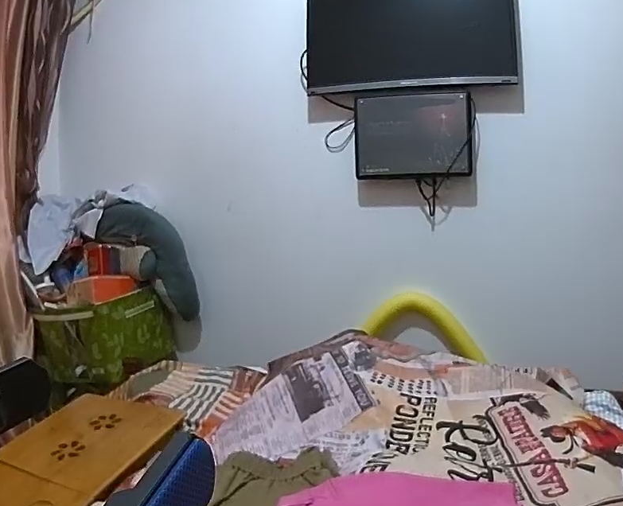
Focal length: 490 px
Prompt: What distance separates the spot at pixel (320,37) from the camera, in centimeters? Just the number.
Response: 166.2

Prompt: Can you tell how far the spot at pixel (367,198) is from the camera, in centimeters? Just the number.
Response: 176.1

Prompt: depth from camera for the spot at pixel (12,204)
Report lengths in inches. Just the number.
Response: 73.9

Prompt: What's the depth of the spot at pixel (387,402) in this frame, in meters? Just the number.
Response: 0.868

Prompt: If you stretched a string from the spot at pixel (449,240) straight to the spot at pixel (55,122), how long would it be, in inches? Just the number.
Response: 79.0

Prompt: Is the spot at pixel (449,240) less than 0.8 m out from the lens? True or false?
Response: False

